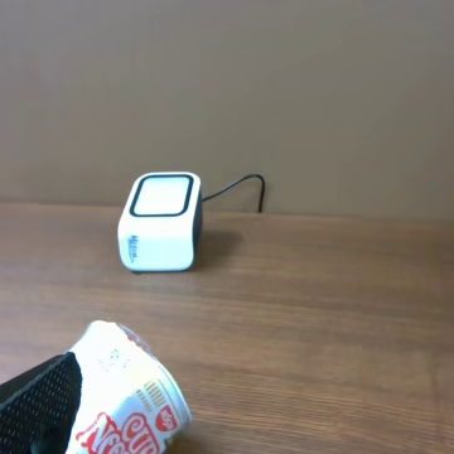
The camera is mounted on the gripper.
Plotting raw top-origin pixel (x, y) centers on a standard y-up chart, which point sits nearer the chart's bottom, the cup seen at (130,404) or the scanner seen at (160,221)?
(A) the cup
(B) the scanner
B
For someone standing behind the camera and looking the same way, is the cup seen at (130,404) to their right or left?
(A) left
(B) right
A
